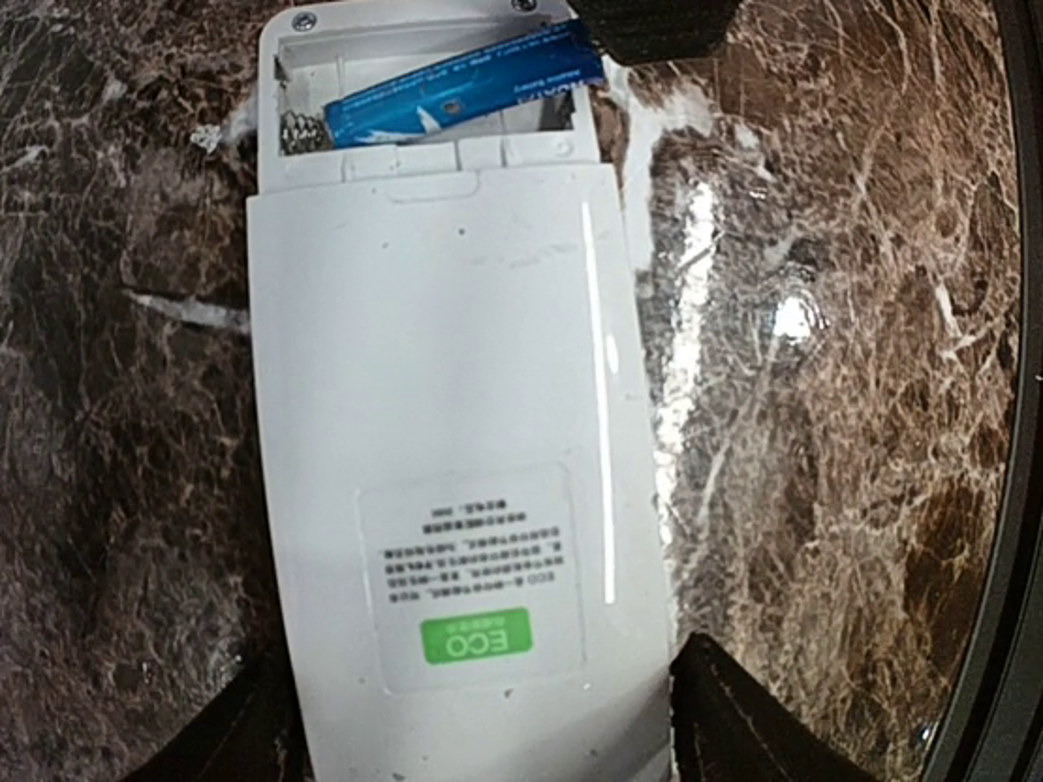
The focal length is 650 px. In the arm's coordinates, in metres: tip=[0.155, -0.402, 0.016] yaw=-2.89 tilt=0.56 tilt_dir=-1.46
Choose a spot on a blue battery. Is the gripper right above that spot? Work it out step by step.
Blue battery: at (555, 59)
Going straight down, the gripper lands at: (489, 674)
Offset right in the picture ≈ 0.010 m
Offset up in the picture ≈ 0.091 m
Picture right, in the arm's axes = (cos(yaw), sin(yaw)) = (cos(-2.89), sin(-2.89)) = (-0.969, -0.249)
Picture up, in the arm's axes = (-sin(yaw), cos(yaw)) = (0.249, -0.969)
Move = offset right × picture right + offset up × picture up = 0.010 × (-0.969, -0.249) + 0.091 × (0.249, -0.969) = (0.013, -0.091) m
Target = tip + move = (0.155, -0.402) + (0.013, -0.091) = (0.168, -0.493) m
Length of the move = √(0.013² + (-0.091)²) = 0.092 m
Lined up (within 0.02 m)? 0.092 ≥ 0.02, so no
